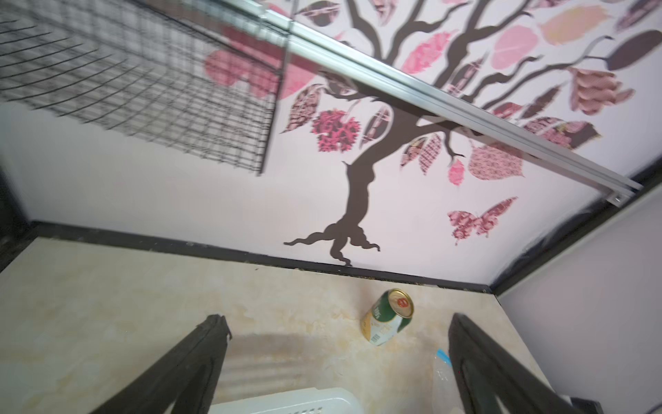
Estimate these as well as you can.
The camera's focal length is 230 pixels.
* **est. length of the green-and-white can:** 12.0 cm
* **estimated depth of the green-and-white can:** 42.2 cm
